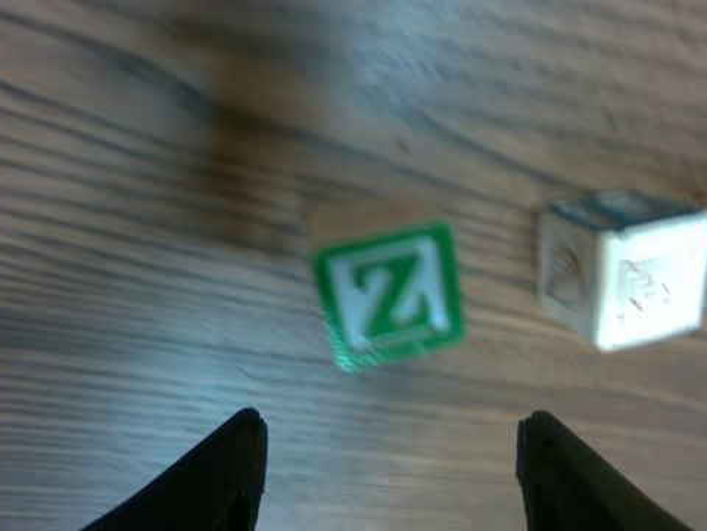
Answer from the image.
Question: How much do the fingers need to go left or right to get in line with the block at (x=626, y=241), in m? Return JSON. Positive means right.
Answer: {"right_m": 0.054}

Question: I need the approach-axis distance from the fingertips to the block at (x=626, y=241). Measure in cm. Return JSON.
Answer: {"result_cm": 2.9}

